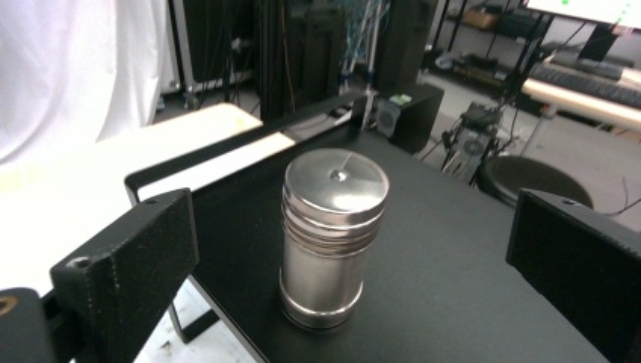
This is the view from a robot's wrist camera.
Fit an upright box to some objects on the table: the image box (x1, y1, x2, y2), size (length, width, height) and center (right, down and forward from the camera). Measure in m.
silver metal canister: [280, 148, 389, 328], [0.038, 0.038, 0.079], [0.002, 0.031, 0.150] m

